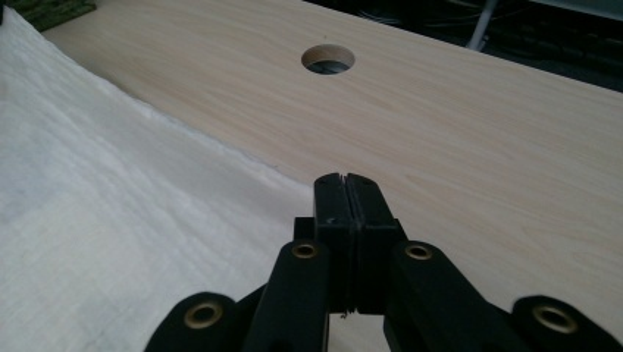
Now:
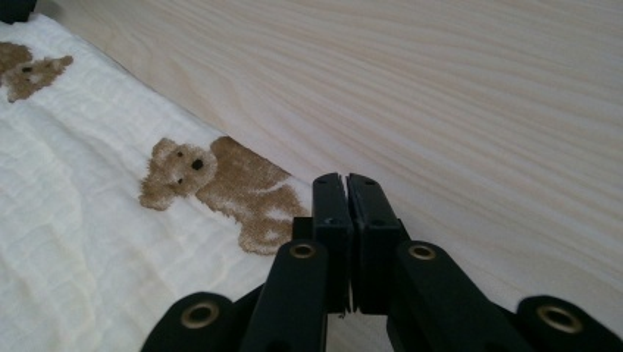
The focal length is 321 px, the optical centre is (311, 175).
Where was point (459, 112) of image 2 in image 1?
hidden
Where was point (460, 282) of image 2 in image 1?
on the gripper
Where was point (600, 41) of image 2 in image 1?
[456, 239]
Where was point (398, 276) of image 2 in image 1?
on the gripper
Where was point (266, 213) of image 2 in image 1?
out of view
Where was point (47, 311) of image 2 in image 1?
out of view
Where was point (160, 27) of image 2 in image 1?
[39, 212]
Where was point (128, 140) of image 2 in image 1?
out of view
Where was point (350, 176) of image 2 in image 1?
on the gripper
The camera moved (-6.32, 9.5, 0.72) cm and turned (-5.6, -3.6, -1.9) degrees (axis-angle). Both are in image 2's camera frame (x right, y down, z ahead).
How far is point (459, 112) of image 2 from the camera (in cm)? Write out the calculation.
Match in image 1: hidden, so can't triangulate
Estimated depth ≈ 15.4 cm
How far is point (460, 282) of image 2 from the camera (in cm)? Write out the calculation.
Match in image 1: it moves with the camera, so can't triangulate
Estimated depth ≈ 5.9 cm
